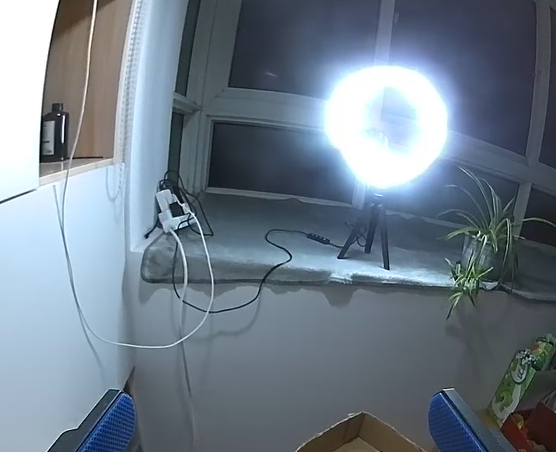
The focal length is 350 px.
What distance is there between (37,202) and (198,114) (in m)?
1.078

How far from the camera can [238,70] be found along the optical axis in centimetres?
137.5

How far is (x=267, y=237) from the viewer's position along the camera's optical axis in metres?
0.938

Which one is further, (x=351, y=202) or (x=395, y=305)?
(x=351, y=202)

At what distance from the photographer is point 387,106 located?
0.784 meters

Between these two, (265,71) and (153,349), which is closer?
(153,349)

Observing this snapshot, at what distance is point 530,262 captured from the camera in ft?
3.824

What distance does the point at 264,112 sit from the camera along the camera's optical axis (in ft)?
4.627

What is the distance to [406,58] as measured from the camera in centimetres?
134.8

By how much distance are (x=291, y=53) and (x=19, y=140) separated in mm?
1265

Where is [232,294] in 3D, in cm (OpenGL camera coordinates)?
(-10.3, -15.1, -77.5)

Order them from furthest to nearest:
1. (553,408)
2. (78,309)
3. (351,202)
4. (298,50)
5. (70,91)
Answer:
(351,202)
(298,50)
(553,408)
(70,91)
(78,309)

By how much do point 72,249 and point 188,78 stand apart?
1056 millimetres

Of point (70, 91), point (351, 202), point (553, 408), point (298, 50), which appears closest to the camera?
point (70, 91)

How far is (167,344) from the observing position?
0.805 meters

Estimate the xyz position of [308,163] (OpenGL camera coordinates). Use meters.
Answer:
(0.129, 0.270, -1.479)

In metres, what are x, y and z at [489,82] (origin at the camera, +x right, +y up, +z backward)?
(0.982, 0.733, -1.361)

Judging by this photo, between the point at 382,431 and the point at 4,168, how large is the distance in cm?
64.6

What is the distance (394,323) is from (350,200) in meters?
0.794

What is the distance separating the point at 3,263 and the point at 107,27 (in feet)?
1.805

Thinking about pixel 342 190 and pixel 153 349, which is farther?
pixel 342 190

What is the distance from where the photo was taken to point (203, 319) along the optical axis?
31.14 inches

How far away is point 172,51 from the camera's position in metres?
0.853
